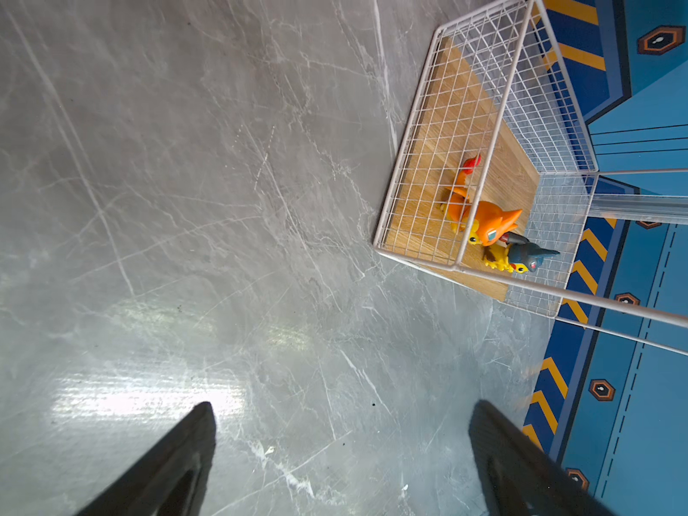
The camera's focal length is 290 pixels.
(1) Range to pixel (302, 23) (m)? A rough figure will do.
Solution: Estimated at 0.19 m.
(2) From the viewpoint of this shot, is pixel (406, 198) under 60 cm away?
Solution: Yes.
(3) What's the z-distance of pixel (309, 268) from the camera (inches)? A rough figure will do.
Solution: Estimated at 9 in.
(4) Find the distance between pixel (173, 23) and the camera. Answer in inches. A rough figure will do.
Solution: 6 in, roughly.
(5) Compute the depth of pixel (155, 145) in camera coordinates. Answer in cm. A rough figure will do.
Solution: Around 15 cm.
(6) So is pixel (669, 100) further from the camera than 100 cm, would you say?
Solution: No.
